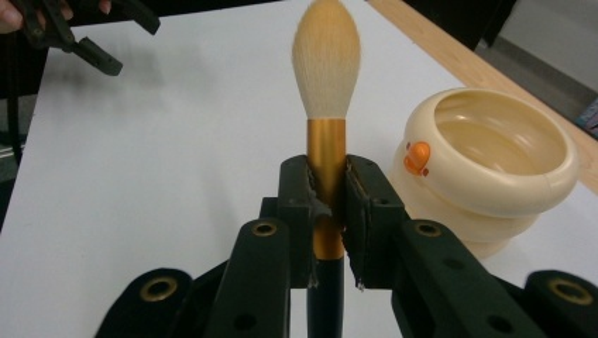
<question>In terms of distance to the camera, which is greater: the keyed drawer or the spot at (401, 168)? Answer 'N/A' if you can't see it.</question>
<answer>N/A</answer>
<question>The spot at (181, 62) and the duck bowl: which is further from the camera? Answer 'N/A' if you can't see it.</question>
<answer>Seen from the camera, of the spot at (181, 62) and the duck bowl the further one is the spot at (181, 62).</answer>
